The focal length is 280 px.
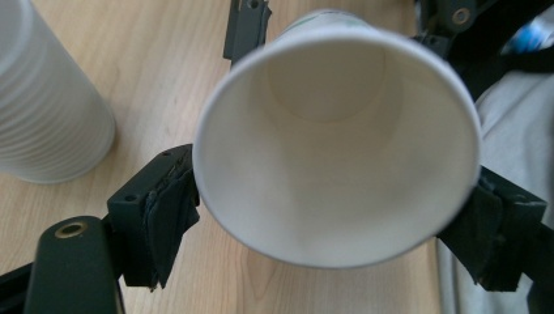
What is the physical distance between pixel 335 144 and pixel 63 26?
0.245m

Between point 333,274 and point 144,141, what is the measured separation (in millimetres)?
161

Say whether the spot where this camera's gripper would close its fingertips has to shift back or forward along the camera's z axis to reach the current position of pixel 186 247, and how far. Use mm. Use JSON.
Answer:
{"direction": "forward", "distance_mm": 69}

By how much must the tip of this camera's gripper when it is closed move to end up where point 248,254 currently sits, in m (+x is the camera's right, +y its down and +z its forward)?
(-0.028, 0.057, 0.073)

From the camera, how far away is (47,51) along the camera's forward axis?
0.126 meters

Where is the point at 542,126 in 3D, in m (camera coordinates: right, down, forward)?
(0.197, -0.023, 0.209)

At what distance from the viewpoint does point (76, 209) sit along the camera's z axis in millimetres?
179

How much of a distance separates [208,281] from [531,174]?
0.770 ft

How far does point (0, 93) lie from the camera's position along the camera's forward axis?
0.112 metres

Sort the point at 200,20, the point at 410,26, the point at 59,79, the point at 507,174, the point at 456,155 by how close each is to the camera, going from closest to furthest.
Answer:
the point at 456,155
the point at 59,79
the point at 507,174
the point at 200,20
the point at 410,26

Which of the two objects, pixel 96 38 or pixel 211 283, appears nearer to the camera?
pixel 211 283

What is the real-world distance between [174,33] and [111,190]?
138mm

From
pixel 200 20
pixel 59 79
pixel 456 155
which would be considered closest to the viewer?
pixel 456 155

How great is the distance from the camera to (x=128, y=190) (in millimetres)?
68

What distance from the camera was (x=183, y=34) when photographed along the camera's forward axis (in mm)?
238

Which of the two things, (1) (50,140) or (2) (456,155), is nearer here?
(2) (456,155)

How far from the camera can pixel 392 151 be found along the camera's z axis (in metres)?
0.092

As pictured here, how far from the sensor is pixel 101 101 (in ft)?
0.597

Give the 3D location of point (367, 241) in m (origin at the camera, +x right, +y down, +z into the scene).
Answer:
(0.028, 0.026, 0.086)

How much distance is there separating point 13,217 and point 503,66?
0.400 metres

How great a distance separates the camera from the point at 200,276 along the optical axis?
6.99 inches

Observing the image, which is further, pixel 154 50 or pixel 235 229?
pixel 154 50

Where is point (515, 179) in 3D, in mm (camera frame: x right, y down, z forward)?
(171, 16, 202)

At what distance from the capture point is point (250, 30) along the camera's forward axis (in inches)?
3.47

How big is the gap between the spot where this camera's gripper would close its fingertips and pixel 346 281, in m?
0.115

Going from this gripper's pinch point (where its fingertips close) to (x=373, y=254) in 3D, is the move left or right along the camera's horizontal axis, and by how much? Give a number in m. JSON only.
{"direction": "right", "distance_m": 0.019}

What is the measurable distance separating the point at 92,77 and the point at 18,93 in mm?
105
